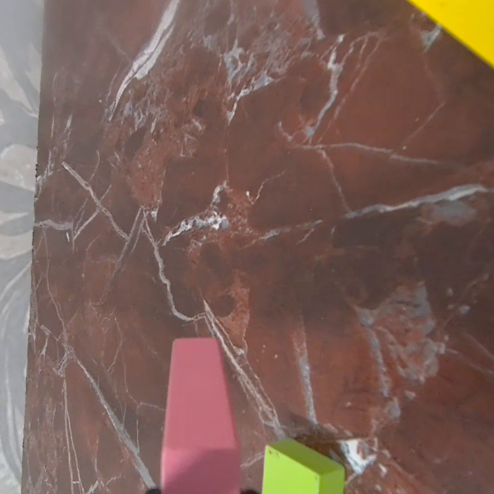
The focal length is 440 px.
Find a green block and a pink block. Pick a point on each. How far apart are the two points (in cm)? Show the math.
Green block: at (303, 480), depth ≈ 14.5 cm
Pink block: at (202, 447), depth ≈ 8.4 cm
Difference across the image ≈ 4.8 cm
Depth difference = 14.5 − 8.4 = 6.1 cm
Total distance = √(difference across the image² + depth difference²) = √(4.8² + 6.1²) = 7.8 cm
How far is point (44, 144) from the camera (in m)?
0.424
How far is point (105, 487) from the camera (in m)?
0.290
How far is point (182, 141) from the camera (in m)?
0.234
